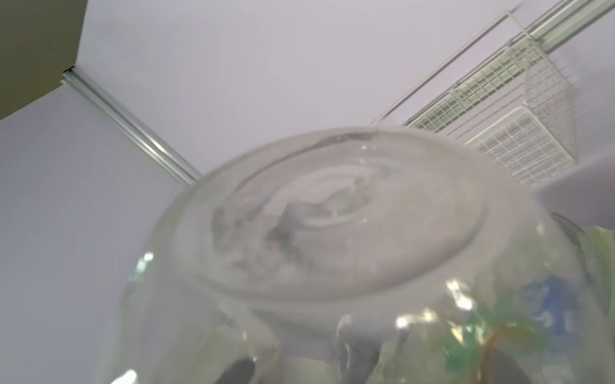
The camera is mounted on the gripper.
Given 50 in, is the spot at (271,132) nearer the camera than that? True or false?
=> True
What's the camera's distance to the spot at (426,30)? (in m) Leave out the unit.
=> 0.489
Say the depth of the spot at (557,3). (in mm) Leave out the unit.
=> 398
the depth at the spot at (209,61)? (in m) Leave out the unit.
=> 0.712
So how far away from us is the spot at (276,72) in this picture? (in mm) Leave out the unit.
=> 657
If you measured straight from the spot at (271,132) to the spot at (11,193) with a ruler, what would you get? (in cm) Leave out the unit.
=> 47.6
